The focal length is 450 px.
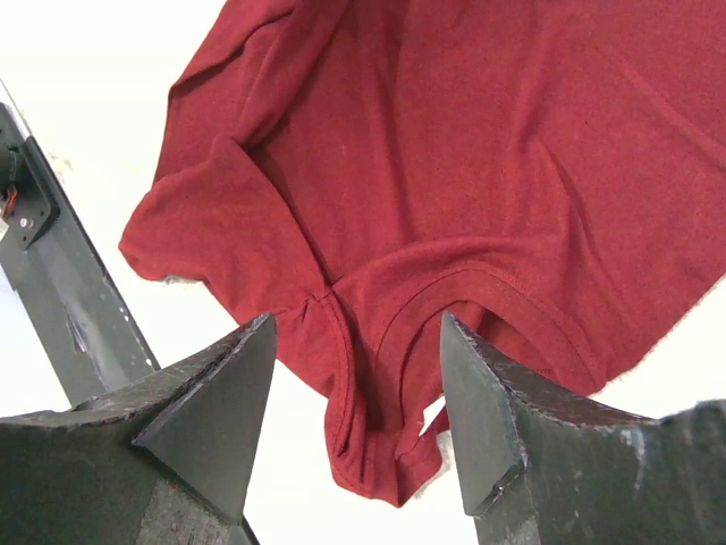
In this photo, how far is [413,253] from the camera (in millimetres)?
294

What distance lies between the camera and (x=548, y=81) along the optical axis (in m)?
0.280

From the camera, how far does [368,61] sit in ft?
1.082

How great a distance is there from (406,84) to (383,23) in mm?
54

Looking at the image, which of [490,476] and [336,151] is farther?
[336,151]

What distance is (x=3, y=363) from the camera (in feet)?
1.678

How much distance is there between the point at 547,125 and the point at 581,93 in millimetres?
26

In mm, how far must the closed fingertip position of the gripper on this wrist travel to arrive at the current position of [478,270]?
148

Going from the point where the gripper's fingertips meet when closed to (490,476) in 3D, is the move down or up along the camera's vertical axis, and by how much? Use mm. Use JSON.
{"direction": "down", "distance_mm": 21}

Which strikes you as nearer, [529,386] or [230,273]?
[529,386]

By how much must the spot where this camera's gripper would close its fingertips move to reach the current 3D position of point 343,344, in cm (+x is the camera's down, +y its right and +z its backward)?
(3.2, -1.4, -15.3)

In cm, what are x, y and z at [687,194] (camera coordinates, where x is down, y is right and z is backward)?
(-4.2, 17.7, -24.6)

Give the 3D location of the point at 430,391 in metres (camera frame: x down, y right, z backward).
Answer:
(0.078, 0.038, -0.290)

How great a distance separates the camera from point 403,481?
11.32 inches

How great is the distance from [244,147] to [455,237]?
0.194 meters

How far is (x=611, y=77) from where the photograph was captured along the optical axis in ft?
0.872

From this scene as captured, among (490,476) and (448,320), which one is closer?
(490,476)

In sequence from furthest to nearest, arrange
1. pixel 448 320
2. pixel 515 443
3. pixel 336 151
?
pixel 336 151
pixel 448 320
pixel 515 443

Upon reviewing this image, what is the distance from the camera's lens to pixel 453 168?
0.302 m

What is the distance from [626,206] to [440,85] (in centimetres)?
14.5

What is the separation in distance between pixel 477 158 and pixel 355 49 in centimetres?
13.1

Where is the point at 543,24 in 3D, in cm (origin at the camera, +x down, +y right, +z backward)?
(-15.7, 11.0, -28.3)

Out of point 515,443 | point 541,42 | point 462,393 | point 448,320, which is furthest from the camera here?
point 541,42

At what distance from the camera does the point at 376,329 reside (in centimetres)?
31.2

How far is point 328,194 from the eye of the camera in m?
0.339

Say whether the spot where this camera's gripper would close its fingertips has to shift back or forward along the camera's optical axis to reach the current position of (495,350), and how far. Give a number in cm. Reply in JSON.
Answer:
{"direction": "back", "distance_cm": 3.8}

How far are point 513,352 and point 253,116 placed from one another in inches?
10.56
